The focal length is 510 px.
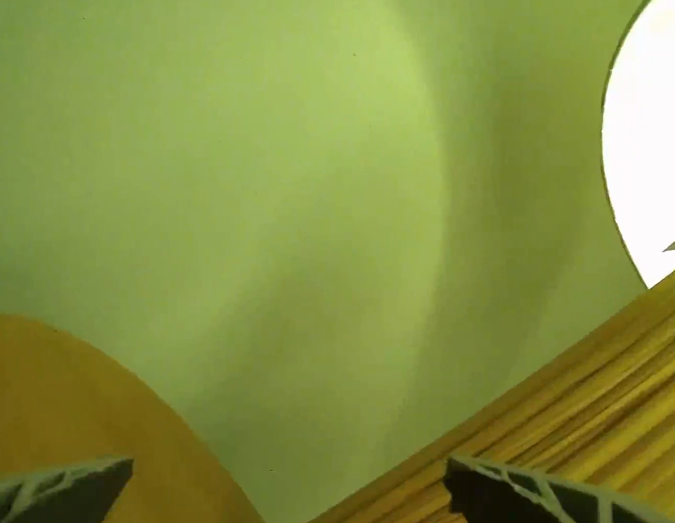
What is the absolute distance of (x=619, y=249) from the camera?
90.6 cm

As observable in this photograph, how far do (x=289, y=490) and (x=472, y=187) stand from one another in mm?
582

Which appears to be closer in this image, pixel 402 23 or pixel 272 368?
pixel 402 23

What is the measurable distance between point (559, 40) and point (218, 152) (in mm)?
402

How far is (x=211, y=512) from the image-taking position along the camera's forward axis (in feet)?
1.15

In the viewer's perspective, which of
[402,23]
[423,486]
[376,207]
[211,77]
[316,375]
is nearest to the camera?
[423,486]

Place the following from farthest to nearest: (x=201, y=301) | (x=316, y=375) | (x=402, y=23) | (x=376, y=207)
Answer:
(x=316, y=375) > (x=376, y=207) > (x=201, y=301) > (x=402, y=23)

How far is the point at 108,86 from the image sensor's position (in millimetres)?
387

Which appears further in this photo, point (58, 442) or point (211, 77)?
point (211, 77)

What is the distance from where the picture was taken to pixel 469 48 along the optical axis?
0.52m

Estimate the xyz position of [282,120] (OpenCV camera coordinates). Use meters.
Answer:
(-0.049, -0.131, 0.472)

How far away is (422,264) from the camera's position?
2.203 feet

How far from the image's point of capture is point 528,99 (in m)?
0.60

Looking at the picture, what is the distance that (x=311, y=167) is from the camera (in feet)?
1.68

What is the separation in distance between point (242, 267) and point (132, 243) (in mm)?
122

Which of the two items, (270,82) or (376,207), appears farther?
(376,207)

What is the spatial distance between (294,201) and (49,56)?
10.16 inches

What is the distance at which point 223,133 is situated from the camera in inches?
17.78

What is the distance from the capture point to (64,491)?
82 millimetres

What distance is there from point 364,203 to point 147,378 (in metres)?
0.32

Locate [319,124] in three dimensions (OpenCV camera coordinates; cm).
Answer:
(-1.6, -13.2, 49.0)

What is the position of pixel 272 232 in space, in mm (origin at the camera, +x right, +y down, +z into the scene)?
(-67, -32, 532)

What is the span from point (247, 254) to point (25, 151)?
234 mm
